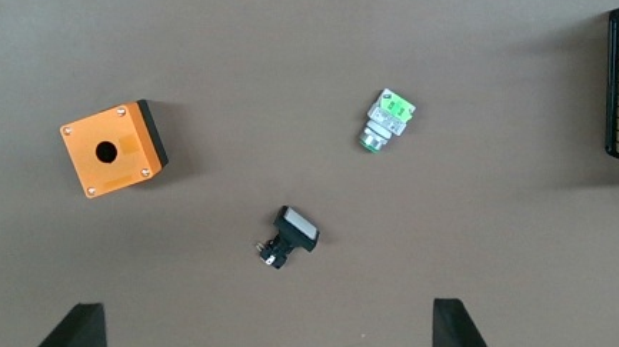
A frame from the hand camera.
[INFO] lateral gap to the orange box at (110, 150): left 0.184 metres
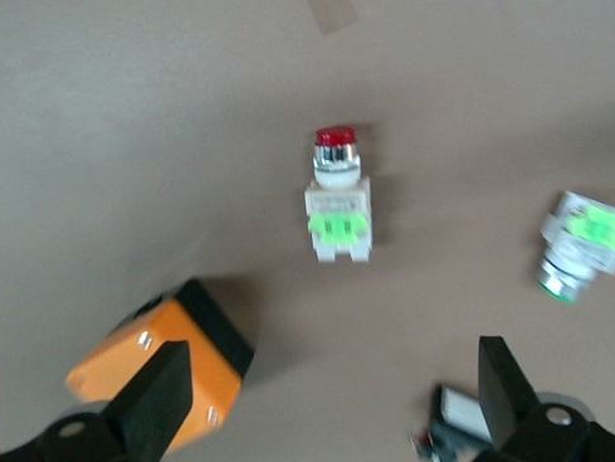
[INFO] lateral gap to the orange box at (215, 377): left 0.087 metres
